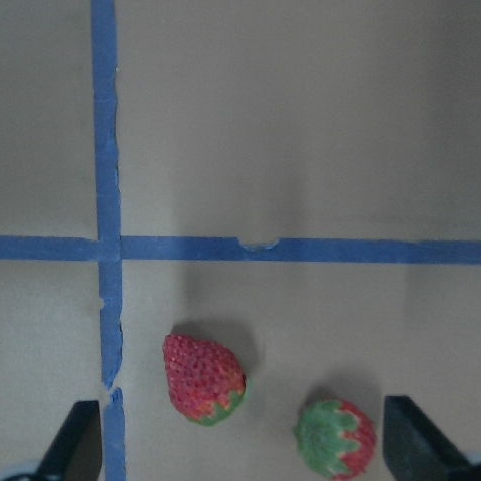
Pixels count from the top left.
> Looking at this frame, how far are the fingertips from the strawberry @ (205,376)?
0.9in.
